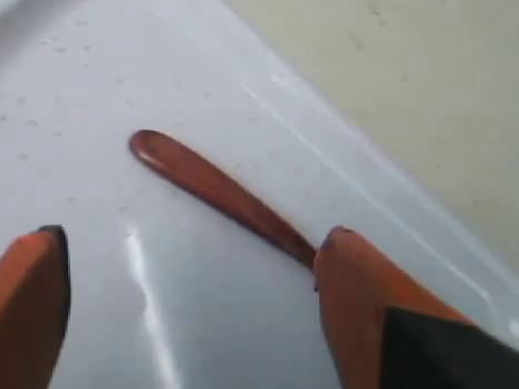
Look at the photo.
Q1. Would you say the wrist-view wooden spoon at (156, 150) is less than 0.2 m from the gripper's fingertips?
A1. yes

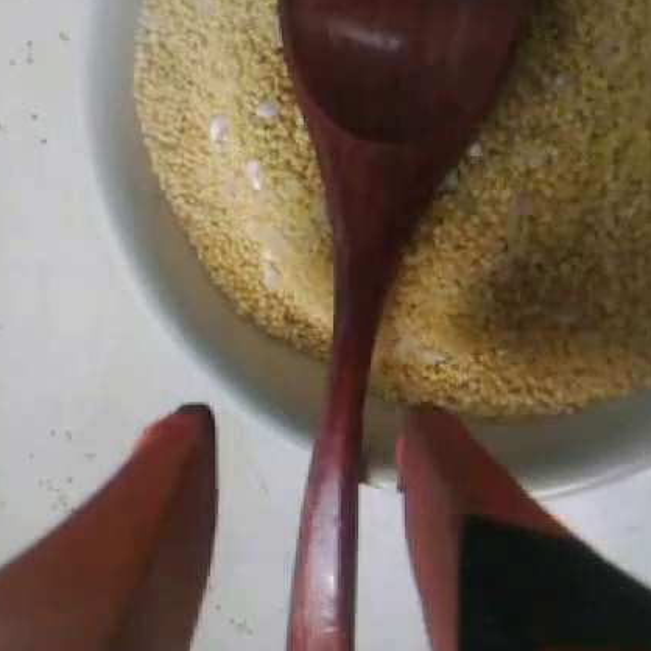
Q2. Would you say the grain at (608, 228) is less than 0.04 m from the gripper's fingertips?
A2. no

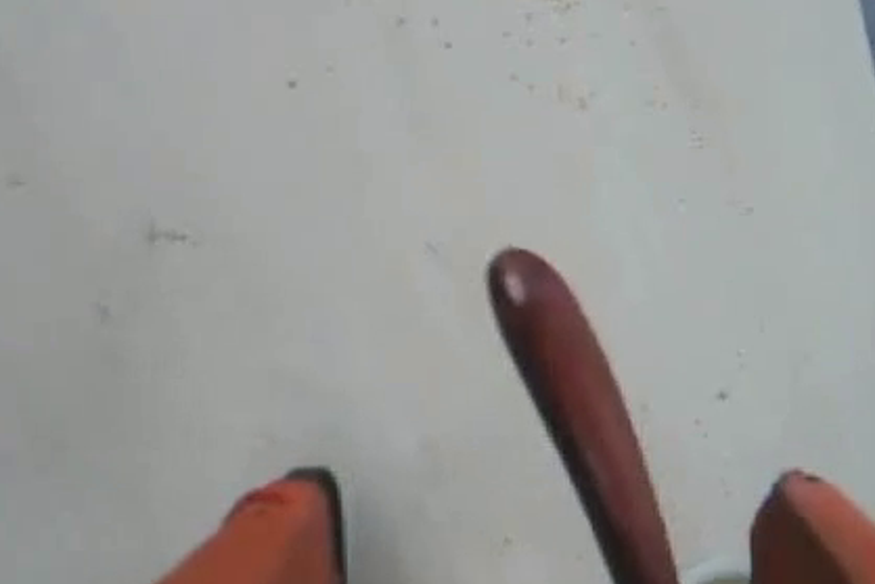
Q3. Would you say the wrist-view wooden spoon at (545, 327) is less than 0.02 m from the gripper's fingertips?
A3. no

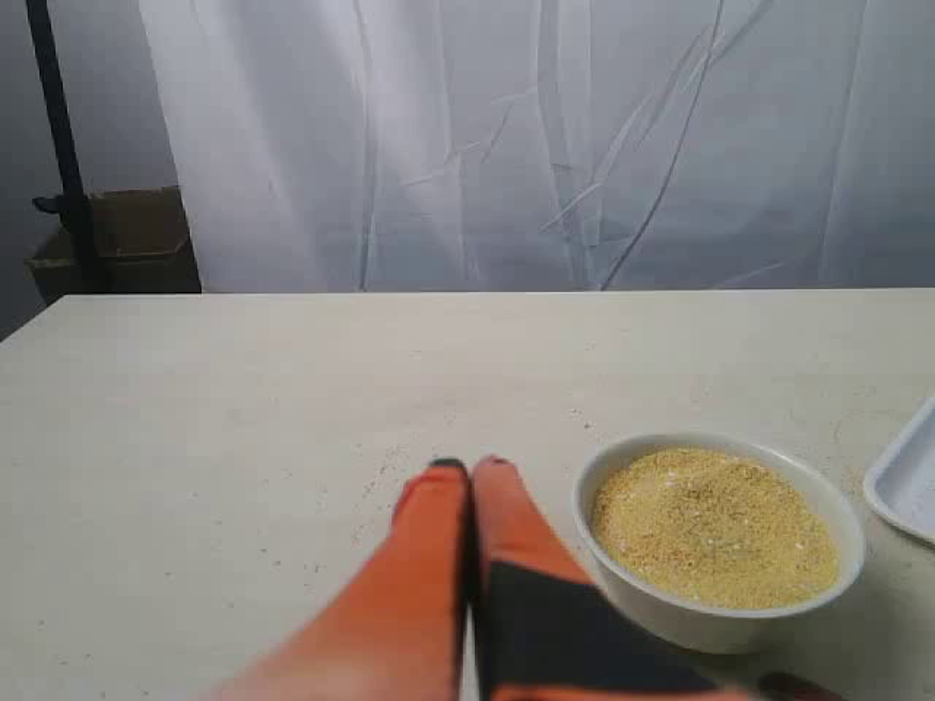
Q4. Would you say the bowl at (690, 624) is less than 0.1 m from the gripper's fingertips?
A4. no

